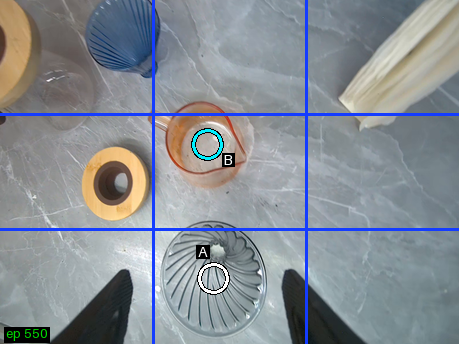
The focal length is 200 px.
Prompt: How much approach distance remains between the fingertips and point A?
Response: 0.119 m

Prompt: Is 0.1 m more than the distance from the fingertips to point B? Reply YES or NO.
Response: NO

